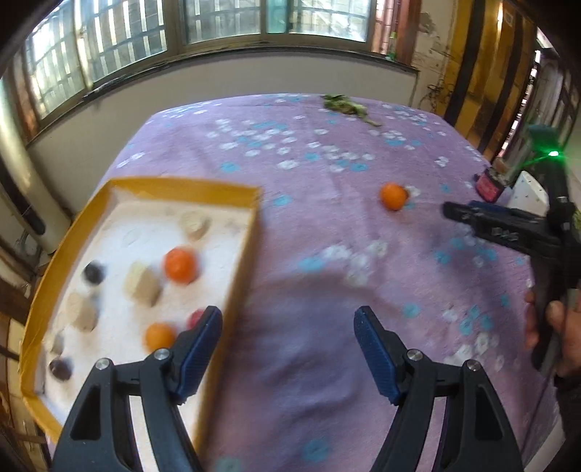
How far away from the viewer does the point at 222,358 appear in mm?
152

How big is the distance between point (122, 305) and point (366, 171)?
356 mm

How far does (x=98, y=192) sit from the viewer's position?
21.2 centimetres

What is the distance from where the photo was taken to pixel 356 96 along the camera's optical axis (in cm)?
102.4

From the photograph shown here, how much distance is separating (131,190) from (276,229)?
202 millimetres

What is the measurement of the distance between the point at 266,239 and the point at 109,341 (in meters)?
0.197

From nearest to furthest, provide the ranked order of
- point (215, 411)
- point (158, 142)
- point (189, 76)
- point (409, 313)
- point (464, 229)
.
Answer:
1. point (215, 411)
2. point (409, 313)
3. point (464, 229)
4. point (158, 142)
5. point (189, 76)

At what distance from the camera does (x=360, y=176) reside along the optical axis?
0.294 meters

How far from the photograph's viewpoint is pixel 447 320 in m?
0.177

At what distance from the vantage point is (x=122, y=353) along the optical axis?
14.9 centimetres

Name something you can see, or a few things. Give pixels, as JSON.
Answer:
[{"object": "yellow-rimmed box", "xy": [240, 254]}]

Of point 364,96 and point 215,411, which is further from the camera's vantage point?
point 364,96

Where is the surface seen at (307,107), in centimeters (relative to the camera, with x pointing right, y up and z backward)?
(4.8, 33.2, -44.3)

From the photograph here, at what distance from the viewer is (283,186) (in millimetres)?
276

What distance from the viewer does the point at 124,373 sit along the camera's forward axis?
0.193ft

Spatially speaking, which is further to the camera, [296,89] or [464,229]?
[296,89]

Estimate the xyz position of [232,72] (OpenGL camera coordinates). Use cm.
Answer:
(-27.8, 90.5, -84.6)

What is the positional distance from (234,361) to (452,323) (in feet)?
0.705
